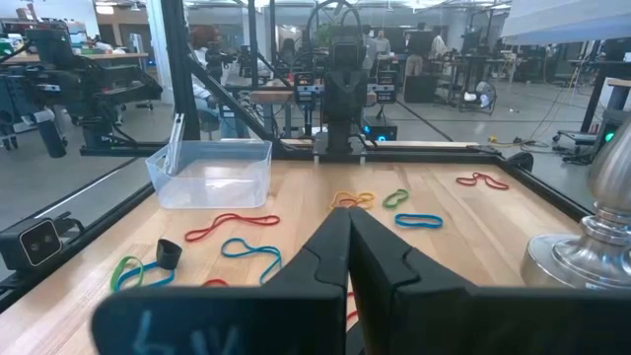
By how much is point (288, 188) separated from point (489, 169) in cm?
45.6

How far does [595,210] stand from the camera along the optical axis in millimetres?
331

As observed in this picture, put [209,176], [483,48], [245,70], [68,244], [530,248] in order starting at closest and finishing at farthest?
[530,248], [68,244], [209,176], [245,70], [483,48]

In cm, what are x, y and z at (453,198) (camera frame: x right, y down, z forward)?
(25.0, 3.9, 57.1)

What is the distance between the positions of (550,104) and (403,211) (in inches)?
180.78

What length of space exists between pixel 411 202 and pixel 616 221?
0.28 metres

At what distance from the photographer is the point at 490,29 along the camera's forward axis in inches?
157.86

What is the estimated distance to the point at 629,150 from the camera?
28.9cm

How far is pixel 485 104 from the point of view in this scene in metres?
4.10

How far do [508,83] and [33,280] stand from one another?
5.45 metres

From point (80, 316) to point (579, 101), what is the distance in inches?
209.16

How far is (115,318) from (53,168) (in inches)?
152.28

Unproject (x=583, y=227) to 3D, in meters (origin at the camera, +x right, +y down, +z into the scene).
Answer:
(0.287, 0.054, 0.336)

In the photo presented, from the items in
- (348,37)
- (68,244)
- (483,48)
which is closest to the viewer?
(68,244)

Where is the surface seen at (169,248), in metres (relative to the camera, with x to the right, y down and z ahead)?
(-0.179, 0.088, 0.396)

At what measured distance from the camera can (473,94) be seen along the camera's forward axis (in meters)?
4.15

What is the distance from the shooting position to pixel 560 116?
3.75 meters

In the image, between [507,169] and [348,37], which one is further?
[507,169]

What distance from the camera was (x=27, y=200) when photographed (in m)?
2.36

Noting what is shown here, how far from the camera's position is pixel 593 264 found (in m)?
0.32

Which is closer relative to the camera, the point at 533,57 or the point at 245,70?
the point at 245,70

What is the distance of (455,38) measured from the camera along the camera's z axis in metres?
4.12
